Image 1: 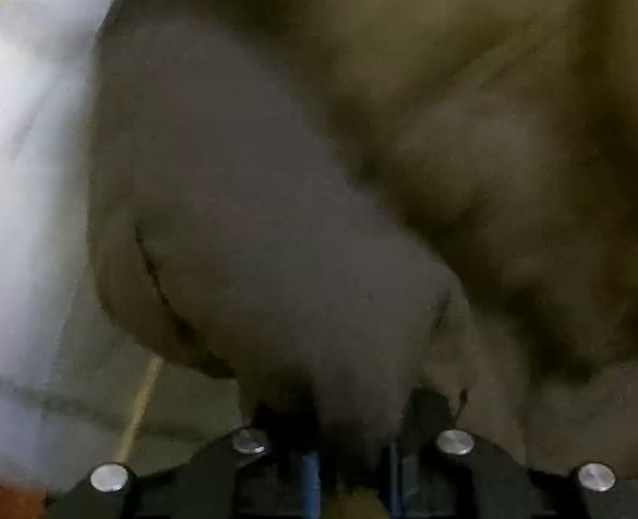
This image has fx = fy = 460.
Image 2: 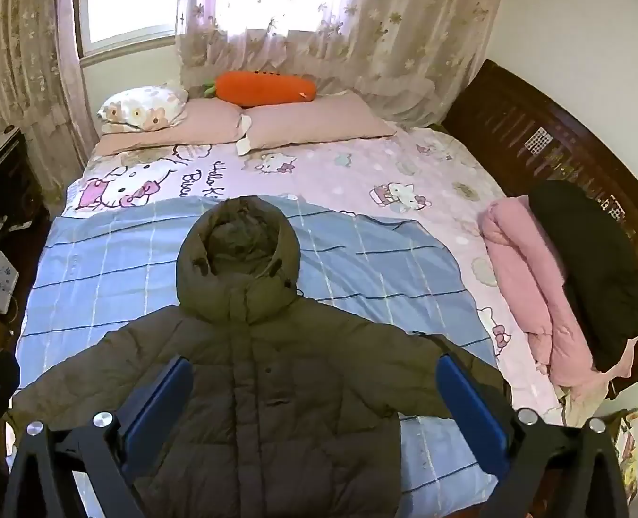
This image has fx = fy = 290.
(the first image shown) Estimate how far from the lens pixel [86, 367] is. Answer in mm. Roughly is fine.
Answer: 212 millimetres
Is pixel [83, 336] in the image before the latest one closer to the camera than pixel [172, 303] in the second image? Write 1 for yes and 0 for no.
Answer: 1
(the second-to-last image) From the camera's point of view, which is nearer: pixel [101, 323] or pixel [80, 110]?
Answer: pixel [80, 110]
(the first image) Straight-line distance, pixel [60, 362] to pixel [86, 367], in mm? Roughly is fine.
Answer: 14 millimetres
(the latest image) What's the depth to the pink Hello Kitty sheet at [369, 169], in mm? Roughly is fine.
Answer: 1097 millimetres
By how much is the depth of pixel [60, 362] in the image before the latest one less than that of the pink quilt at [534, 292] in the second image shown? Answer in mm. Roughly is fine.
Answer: 484 millimetres
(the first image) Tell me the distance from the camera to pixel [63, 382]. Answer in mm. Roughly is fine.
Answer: 208 millimetres
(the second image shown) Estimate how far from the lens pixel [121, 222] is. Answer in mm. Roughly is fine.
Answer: 759 millimetres
